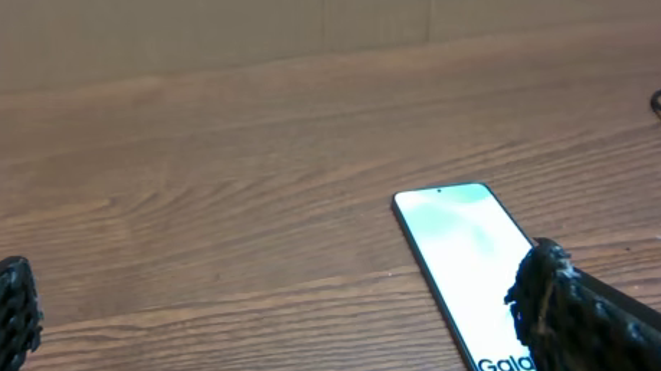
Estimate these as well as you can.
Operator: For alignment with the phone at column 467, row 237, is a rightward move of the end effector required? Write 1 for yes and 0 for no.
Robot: 1
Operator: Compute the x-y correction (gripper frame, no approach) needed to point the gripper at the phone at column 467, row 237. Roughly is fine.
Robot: right 137mm, then down 140mm
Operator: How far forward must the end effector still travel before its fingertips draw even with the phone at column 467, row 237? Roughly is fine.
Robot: approx. 177mm
